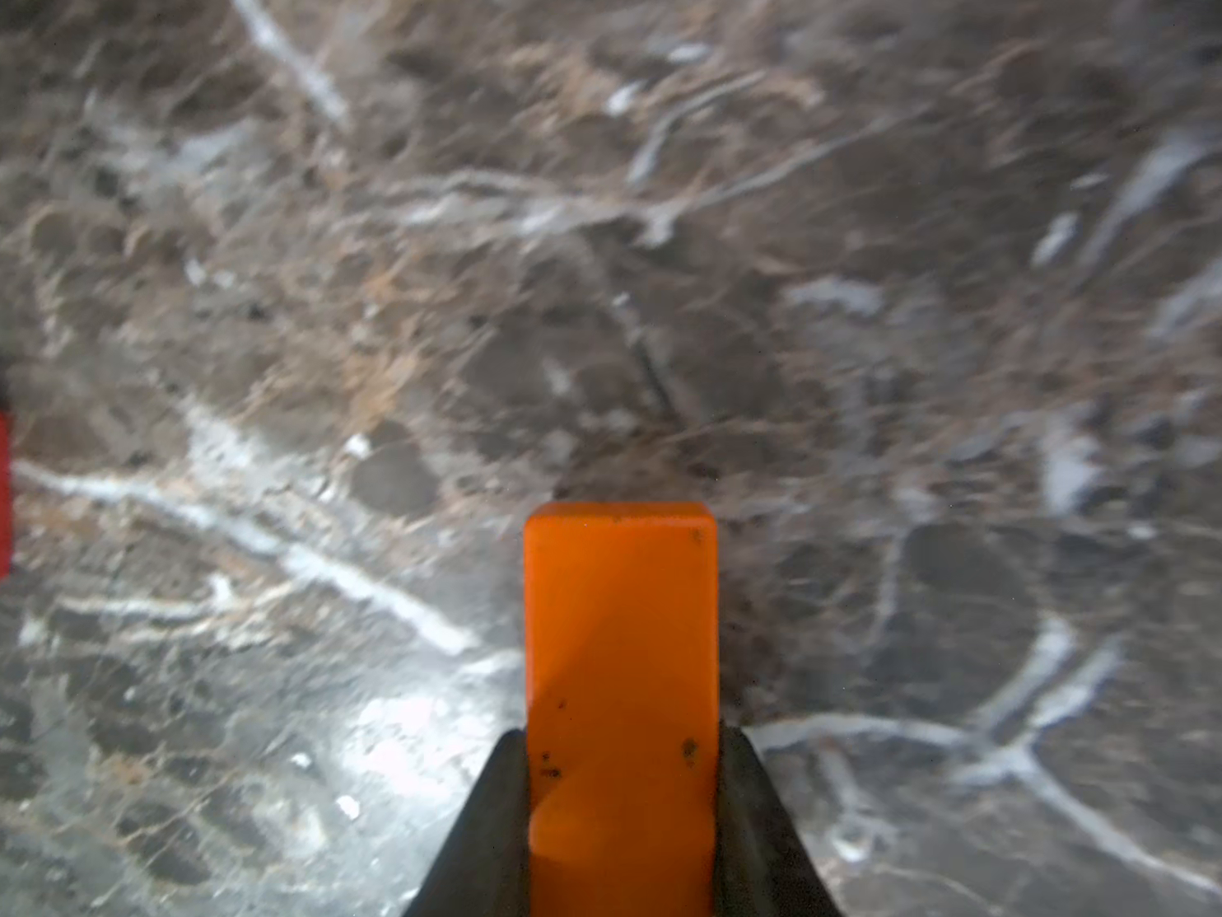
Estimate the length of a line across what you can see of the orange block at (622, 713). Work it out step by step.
True span ~ 2.7 cm
Endpoints: (529, 713), (717, 713)
Span in the image = 717 - 529 = 188 px
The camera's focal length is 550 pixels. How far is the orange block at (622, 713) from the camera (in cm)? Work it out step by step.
Distance = focal length * true span / span in the image = 550 * 2.7 / 188 = 7.9 cm
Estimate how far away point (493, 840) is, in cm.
6.9
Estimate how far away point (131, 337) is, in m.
0.100
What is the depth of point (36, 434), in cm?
10.2
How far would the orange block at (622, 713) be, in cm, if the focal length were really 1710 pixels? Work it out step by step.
Distance = focal length * true span / span in the image = 1710 * 2.7 / 188 = 24.6 cm
